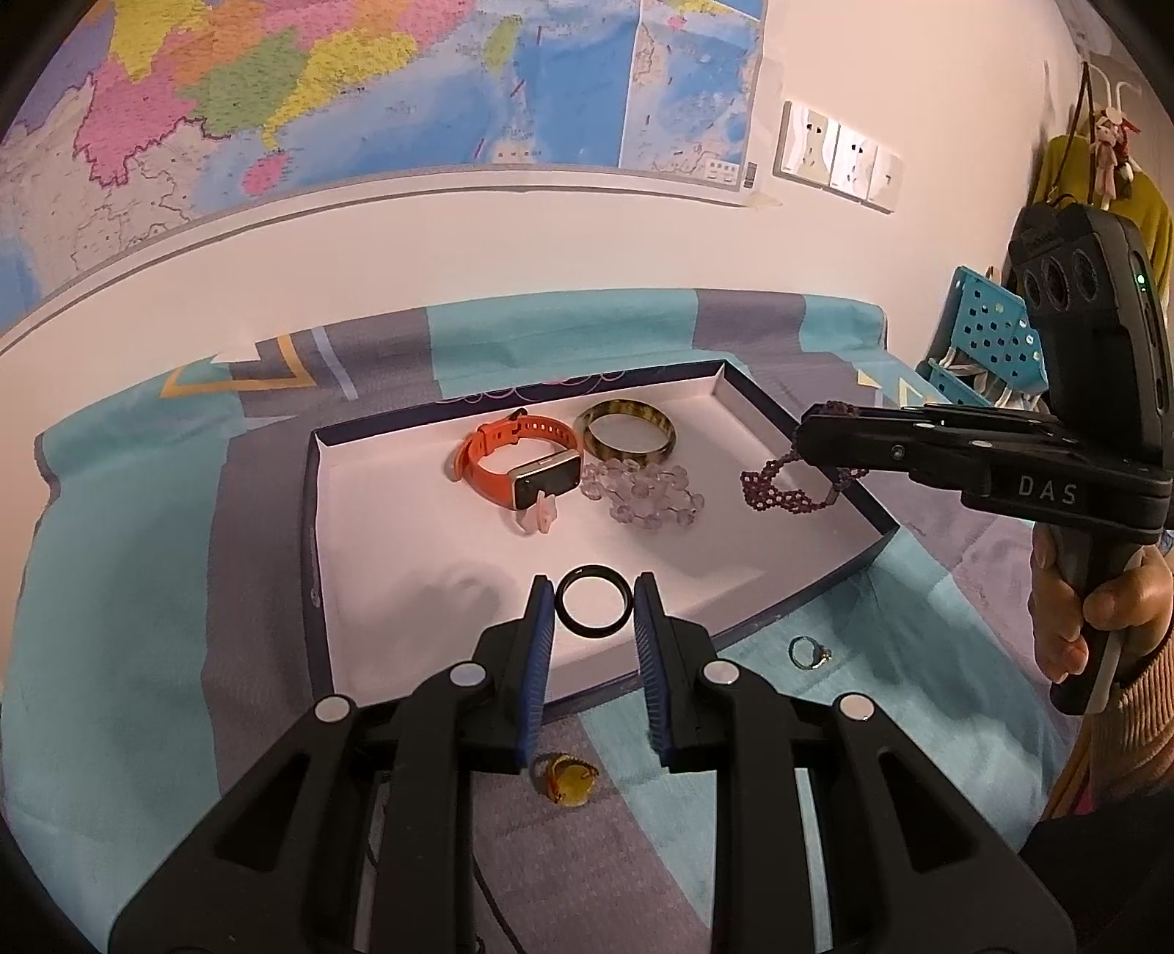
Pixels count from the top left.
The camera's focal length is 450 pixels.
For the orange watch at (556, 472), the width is 6.9 cm.
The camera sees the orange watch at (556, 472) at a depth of 23.7 cm.
